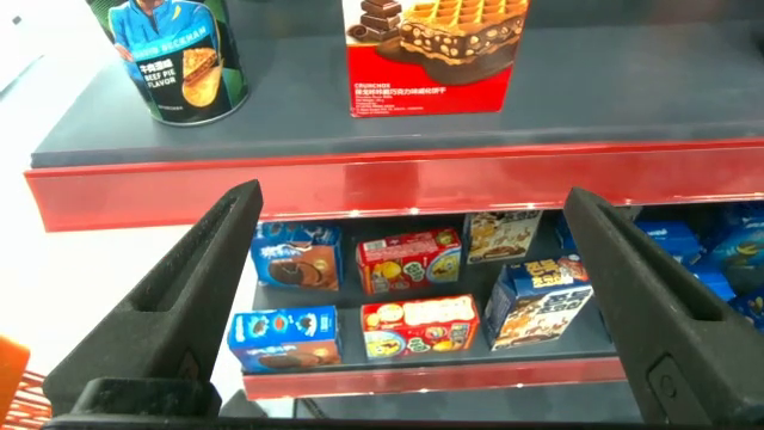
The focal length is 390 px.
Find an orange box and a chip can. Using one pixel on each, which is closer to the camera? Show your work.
Orange box: pixel (418, 326), depth ≈ 47.4 cm
Chip can: pixel (171, 36), depth ≈ 20.5 cm
Comparison: 20.5 < 47.4
Answer: chip can
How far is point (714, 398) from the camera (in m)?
0.068
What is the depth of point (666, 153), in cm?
22.9
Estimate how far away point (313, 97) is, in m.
0.258
